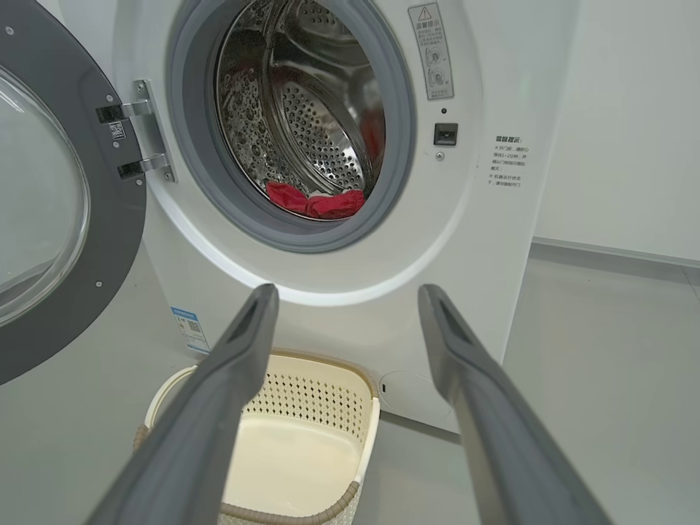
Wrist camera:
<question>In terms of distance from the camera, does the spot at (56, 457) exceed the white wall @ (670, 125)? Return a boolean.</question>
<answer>False</answer>
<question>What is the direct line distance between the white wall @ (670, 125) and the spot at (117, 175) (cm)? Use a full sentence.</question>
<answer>As the crow flies, the white wall @ (670, 125) to the spot at (117, 175) is 100.6 cm.</answer>
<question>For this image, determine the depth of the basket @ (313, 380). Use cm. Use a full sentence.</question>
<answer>The z-distance from the camera to the basket @ (313, 380) is 55.3 cm.</answer>
